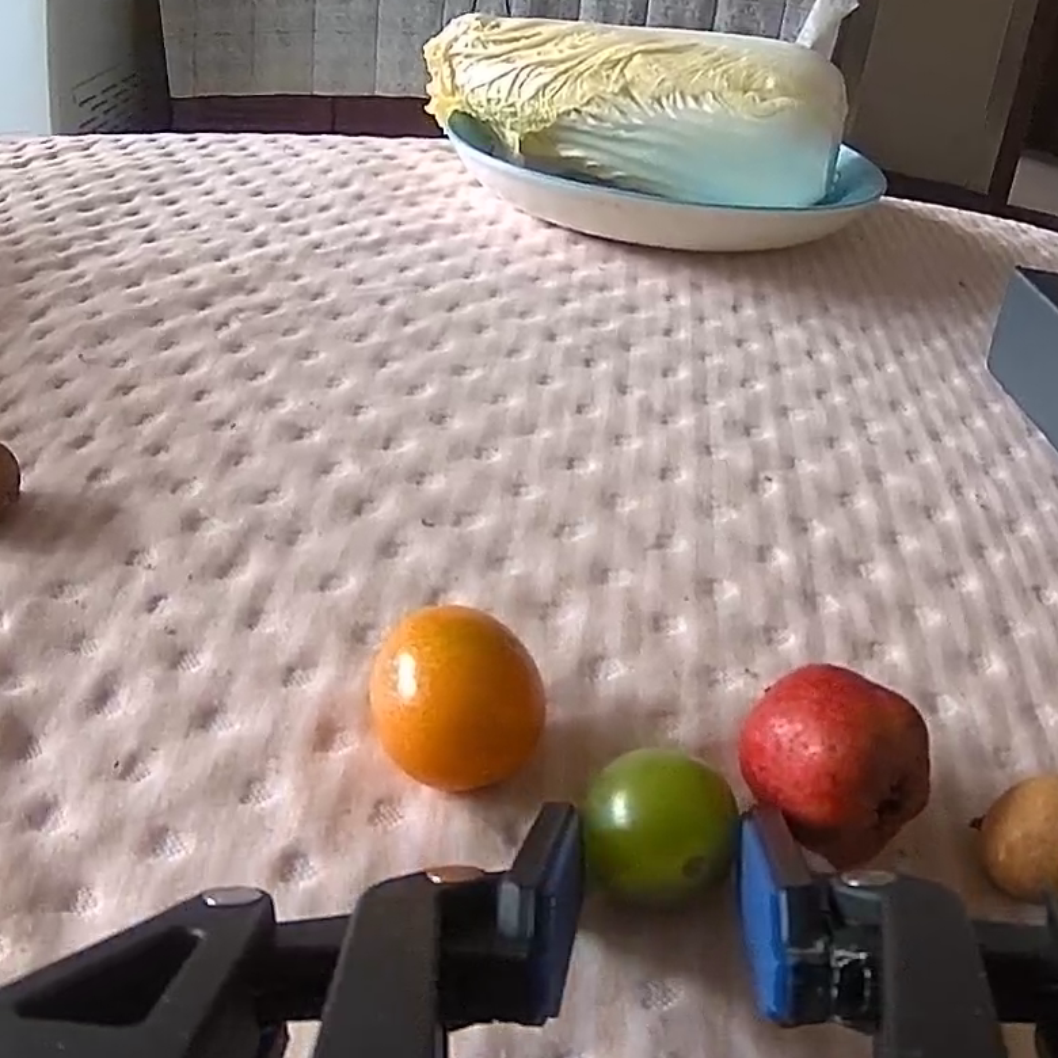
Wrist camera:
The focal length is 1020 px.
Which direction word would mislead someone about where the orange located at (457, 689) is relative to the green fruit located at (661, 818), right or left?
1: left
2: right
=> 2
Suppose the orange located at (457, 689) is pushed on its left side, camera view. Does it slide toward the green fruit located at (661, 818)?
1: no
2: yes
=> 2
